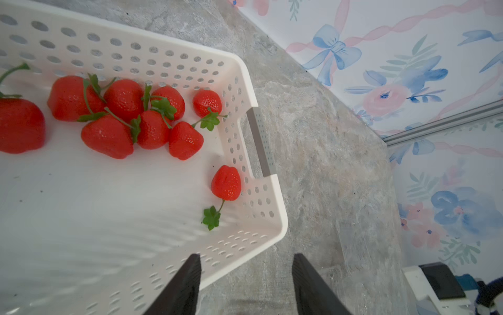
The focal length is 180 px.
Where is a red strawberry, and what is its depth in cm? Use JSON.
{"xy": [207, 99], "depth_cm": 23.5}
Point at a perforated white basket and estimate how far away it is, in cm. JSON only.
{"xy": [102, 229], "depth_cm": 17.1}
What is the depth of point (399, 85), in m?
0.53
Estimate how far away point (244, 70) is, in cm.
21.8
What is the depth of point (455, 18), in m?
0.38
